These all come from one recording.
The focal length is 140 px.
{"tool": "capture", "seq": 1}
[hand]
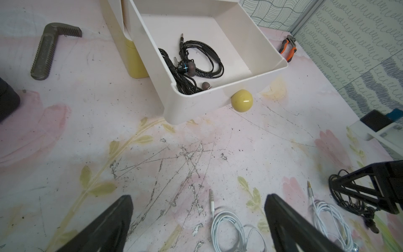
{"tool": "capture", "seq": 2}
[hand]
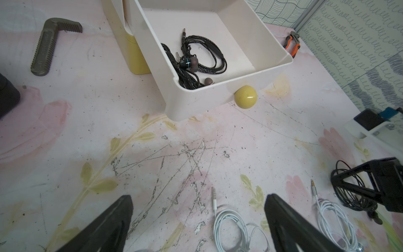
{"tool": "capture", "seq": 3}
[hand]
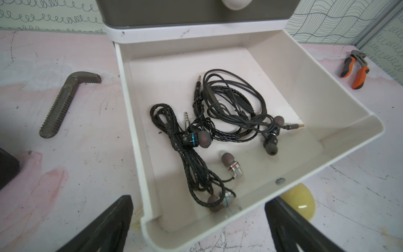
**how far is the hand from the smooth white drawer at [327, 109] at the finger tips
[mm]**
163 mm

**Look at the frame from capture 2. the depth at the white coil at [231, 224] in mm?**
205 mm

